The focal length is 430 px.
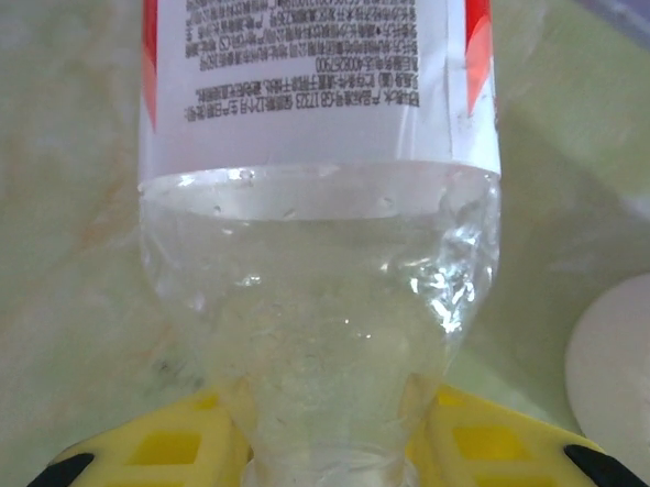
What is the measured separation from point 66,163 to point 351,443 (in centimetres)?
14.2

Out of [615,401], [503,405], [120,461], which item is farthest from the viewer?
[503,405]

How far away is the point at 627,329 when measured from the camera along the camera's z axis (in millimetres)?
116

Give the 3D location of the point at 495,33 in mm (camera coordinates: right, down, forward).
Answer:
(59, -73, 146)

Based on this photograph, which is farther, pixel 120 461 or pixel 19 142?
pixel 19 142

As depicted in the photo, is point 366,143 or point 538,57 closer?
point 366,143

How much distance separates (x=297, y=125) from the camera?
0.231ft

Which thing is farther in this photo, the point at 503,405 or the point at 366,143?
the point at 503,405

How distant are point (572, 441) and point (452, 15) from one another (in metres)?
0.070

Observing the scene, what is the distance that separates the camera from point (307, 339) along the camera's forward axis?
0.234ft

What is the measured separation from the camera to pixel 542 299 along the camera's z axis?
0.455 feet

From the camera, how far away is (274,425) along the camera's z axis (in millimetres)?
66

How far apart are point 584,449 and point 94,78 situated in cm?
17.7

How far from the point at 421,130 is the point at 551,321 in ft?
0.316

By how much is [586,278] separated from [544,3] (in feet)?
0.313

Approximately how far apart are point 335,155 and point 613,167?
11.7 centimetres

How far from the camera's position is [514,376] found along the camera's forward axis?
0.137 metres

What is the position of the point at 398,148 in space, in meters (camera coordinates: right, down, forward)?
(0.013, -0.016, 0.073)

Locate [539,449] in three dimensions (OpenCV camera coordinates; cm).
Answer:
(3.1, 3.0, 6.2)

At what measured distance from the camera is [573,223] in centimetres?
14.0

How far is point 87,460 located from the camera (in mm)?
62

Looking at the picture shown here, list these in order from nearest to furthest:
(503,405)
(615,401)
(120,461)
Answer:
(120,461)
(615,401)
(503,405)

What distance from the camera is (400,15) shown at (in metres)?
0.068
